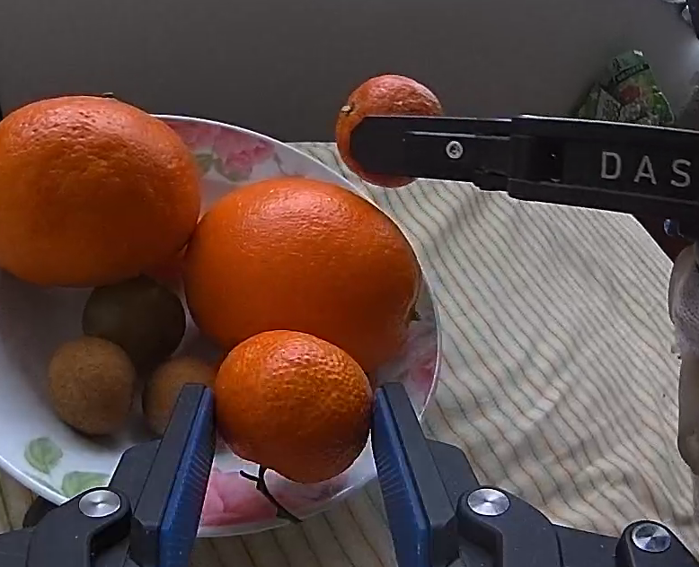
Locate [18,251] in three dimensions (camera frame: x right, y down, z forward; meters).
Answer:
(-0.089, -0.008, 0.130)

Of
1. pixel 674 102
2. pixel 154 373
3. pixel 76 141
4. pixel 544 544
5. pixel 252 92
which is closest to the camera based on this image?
pixel 544 544

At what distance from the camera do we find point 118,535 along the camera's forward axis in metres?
0.072

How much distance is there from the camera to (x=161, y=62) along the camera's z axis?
0.392 metres

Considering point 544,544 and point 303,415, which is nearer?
point 544,544

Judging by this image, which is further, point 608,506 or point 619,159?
point 608,506

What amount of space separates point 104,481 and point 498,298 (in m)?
0.207

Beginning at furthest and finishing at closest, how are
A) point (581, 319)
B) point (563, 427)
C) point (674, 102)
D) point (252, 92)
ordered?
point (674, 102) > point (252, 92) > point (581, 319) > point (563, 427)

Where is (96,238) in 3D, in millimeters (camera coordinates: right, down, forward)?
(-67, -12, 135)

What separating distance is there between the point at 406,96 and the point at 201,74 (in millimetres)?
306

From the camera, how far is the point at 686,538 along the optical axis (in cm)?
20.0

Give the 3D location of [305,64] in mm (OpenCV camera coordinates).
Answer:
(-38, -198, 469)

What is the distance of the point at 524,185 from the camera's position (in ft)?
0.376

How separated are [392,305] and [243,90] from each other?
1.181 ft

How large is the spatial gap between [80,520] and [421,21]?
530mm

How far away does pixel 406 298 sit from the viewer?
164 millimetres

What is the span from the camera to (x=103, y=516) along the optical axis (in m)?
0.072

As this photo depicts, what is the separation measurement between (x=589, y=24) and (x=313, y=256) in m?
0.674

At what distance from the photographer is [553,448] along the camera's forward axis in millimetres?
215

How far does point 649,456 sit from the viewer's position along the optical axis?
233 millimetres

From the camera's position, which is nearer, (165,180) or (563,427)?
(165,180)

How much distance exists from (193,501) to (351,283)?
80 mm

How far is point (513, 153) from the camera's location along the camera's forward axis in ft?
0.379
